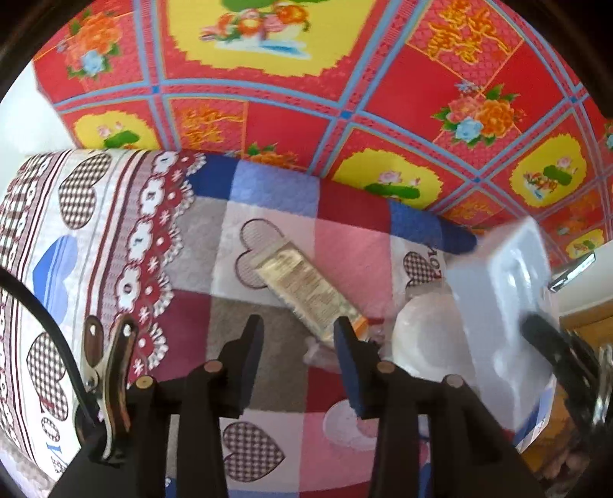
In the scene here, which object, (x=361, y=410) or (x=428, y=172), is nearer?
(x=361, y=410)

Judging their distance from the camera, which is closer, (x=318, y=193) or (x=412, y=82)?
(x=412, y=82)

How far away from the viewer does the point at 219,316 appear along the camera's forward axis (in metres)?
0.158

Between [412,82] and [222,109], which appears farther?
[222,109]

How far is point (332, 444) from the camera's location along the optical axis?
0.145 metres

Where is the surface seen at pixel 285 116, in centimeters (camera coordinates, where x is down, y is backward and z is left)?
(-11.1, -15.5, 1.0)

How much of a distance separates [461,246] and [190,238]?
291 mm

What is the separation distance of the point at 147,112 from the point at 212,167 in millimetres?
85

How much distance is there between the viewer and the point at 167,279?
0.512 ft

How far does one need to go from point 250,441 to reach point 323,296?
12.7cm

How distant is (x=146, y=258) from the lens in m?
0.156

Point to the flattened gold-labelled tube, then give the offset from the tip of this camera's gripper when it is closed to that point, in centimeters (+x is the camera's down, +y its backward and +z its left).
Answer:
(307, 295), offset (-1.0, -4.4, -0.6)

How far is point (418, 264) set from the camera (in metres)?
0.213

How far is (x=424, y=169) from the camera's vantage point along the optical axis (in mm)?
184

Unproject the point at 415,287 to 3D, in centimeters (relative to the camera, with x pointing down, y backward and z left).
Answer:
(2.4, -20.2, -11.0)

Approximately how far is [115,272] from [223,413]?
15.2cm

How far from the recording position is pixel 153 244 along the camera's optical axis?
0.160 m

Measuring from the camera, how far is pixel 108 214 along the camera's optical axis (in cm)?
15.5
